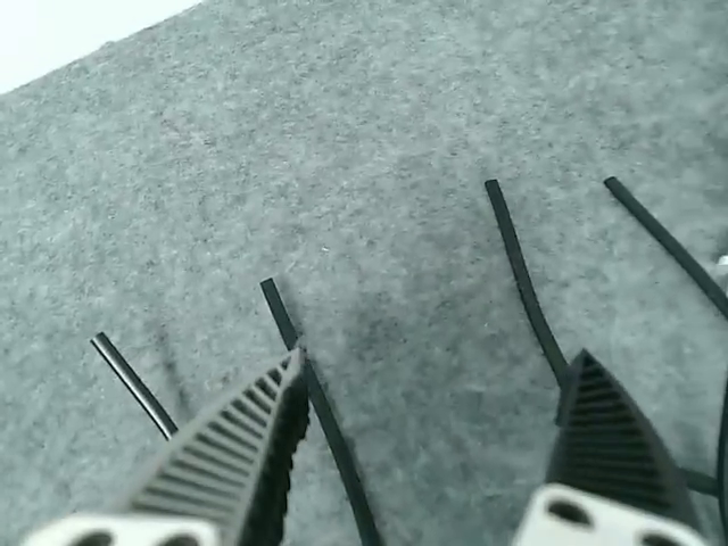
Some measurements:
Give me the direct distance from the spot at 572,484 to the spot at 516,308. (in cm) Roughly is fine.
about 12cm

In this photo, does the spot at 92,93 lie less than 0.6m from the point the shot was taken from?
yes

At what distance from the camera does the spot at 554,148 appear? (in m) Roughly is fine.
about 0.23m

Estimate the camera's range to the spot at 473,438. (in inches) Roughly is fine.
about 7in

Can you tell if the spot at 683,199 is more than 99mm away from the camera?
yes

